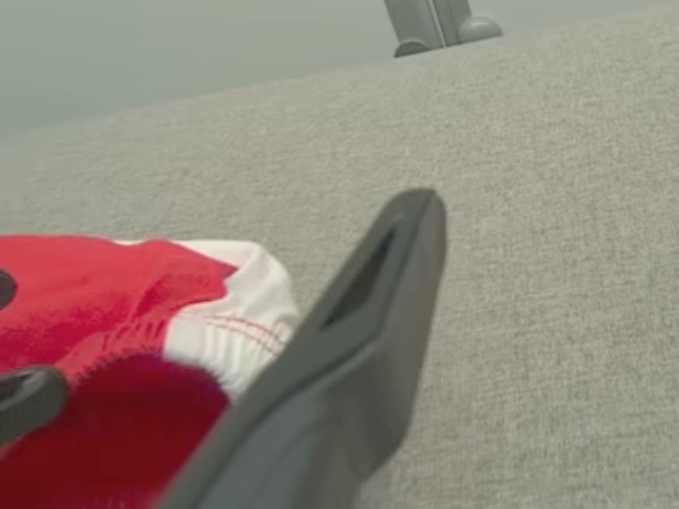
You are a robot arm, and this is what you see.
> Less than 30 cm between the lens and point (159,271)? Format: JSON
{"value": true}
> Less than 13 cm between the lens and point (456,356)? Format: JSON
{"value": false}
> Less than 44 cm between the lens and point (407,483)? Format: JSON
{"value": true}
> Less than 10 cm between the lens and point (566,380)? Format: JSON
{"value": false}
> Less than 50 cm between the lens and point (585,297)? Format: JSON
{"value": true}
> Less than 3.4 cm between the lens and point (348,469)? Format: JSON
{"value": false}
